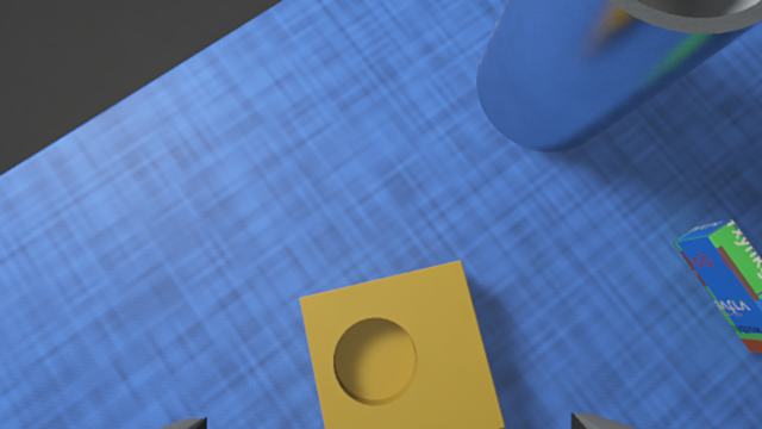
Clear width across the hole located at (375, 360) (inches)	1.2
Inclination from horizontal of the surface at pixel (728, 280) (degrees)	90
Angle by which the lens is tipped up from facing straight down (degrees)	11
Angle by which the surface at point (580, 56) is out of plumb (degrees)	0
